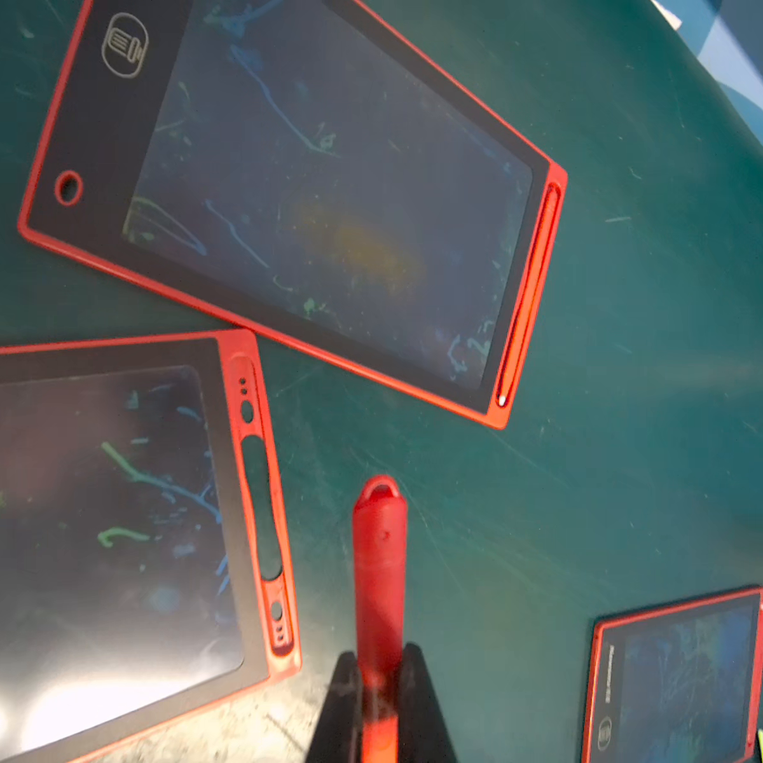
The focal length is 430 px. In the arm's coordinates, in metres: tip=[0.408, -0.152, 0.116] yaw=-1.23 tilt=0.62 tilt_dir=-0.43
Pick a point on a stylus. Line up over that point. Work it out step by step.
Stylus: at (379, 561)
Where the gripper would land: (274, 533)
Error right in the picture ~ -0.005 m, ignoring height (the point only appears right of the landing spot because of the viewpoint)
Error up in the picture ~ 0.025 m, ignoring height (the point only appears below the landing spot because of the viewpoint)
Picture right, in the arm's axes = (cos(yaw), sin(yaw)) = (cos(-1.23), sin(-1.23)) = (0.334, -0.942)
Picture up, in the arm's axes = (-sin(yaw), cos(yaw)) = (0.942, 0.334)
Move = error right * picture right + error up * picture up = -0.005 * (0.334, -0.942) + 0.025 * (0.942, 0.334) = (0.022, 0.013) m
Target = tip + move = (0.408, -0.152) + (0.022, 0.013) = (0.430, -0.139) m
Length of the move = sqrt(0.022**2 + 0.013**2) = 0.026 m
Lined up before moving (within 0.02 m)? 0.026 >= 0.02, so no
